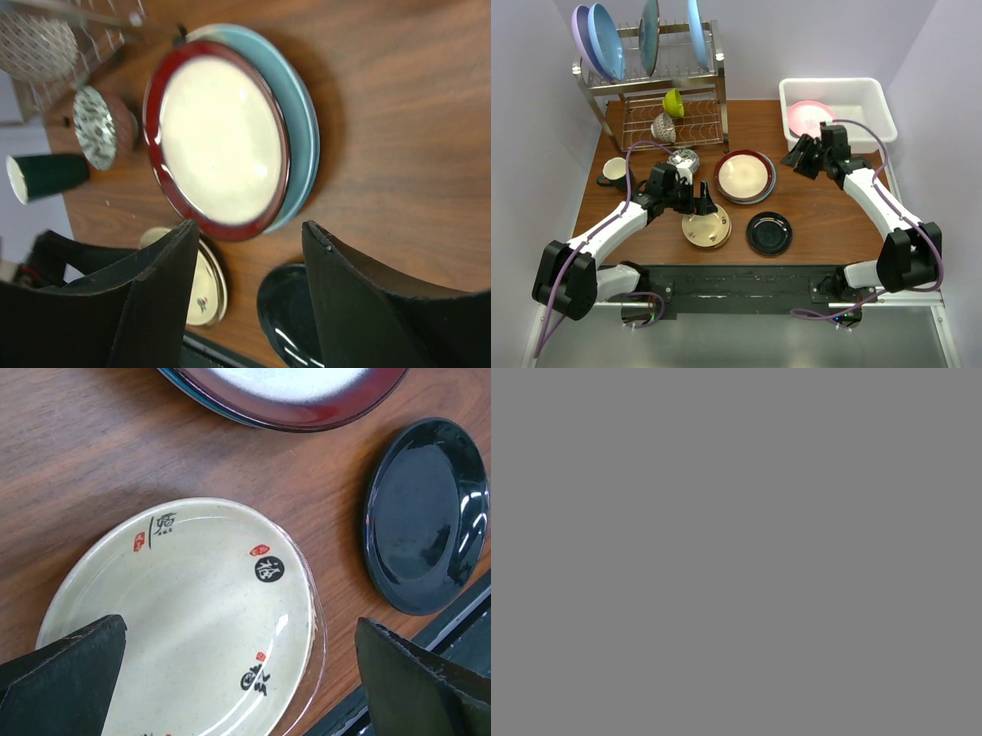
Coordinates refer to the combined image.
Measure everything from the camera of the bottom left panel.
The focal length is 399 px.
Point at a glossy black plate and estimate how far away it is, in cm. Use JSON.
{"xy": [427, 514], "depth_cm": 32.0}
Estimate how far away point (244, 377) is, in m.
0.188
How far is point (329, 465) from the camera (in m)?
0.265
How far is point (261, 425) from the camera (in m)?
0.185
